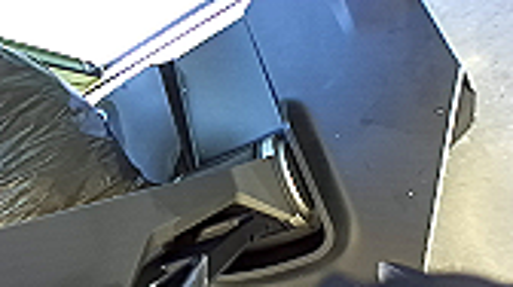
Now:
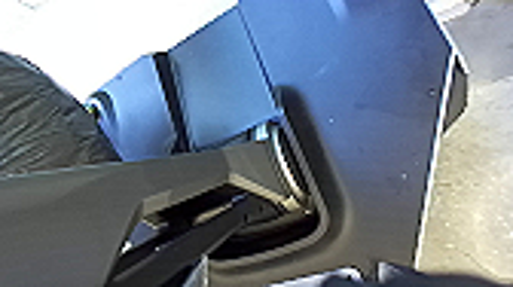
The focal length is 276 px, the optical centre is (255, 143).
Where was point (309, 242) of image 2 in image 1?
[315, 257]
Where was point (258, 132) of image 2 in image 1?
[264, 148]
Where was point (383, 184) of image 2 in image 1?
[389, 201]
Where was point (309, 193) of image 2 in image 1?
[315, 209]
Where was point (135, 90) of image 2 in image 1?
[141, 99]
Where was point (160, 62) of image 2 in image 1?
[166, 72]
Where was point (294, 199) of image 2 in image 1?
[300, 217]
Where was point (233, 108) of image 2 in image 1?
[239, 120]
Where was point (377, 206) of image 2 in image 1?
[383, 223]
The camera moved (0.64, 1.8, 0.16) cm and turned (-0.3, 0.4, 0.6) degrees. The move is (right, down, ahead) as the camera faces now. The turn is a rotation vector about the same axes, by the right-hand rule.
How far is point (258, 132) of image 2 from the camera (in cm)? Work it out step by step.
Match in image 1: (264, 148)
Lens distortion: small
With the camera's turn undone = (264, 148) rotated by (0.3, -0.4, -0.6) degrees = (262, 146)
Disparity in y = 146 - 132 = 14 px
Pixels from centre = 146 - 143 = 3 px
Depth = (focal length * move down - pixels from centre * move ahead) / disparity = (276 * 1.8 - 3 * 0.16) / 14 = (496.8 - 0.48) / 14 = 496.32 / 14 = 35.5 cm
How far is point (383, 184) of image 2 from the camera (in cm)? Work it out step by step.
Match in image 1: (389, 201)
Lens distortion: small
With the camera's turn undone = (389, 201) rotated by (0.3, -0.4, -0.6) degrees = (387, 198)
Disparity in y = 198 - 184 = 14 px
Pixels from centre = 198 - 143 = 55 px
Depth = (focal length * move down - pixels from centre * move ahead) / disparity = (276 * 1.8 - 55 * 0.16) / 14 = (496.8 - 8.8) / 14 = 488 / 14 = 34.9 cm
